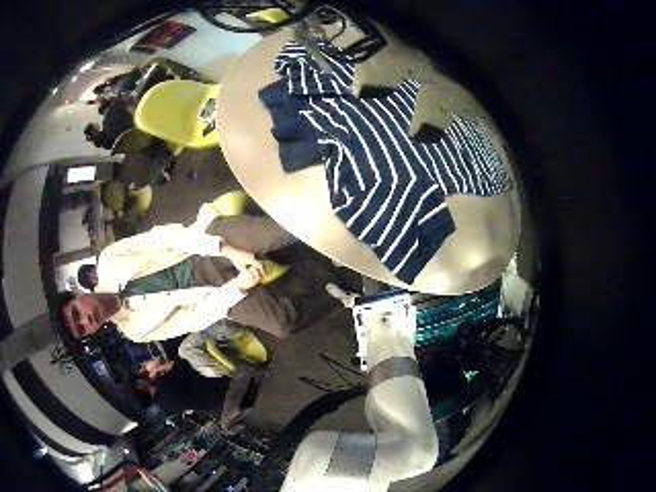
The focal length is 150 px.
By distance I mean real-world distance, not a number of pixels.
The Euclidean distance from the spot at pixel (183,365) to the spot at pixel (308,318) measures 1.09 meters.
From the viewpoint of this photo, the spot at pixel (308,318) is 0.62 meters away.
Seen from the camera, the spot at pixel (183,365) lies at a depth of 1.02 meters.
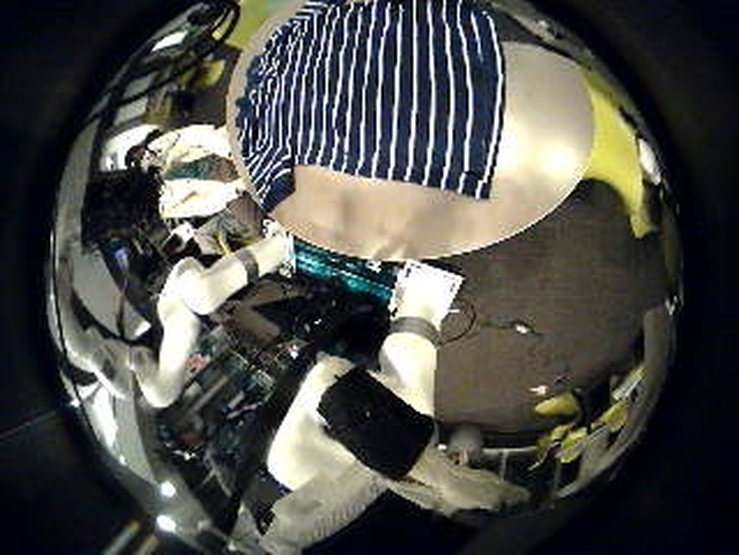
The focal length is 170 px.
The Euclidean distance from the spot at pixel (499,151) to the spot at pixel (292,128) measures 0.38 meters.
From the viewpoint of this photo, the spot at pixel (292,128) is 0.27 meters away.
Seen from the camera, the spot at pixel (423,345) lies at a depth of 0.24 meters.
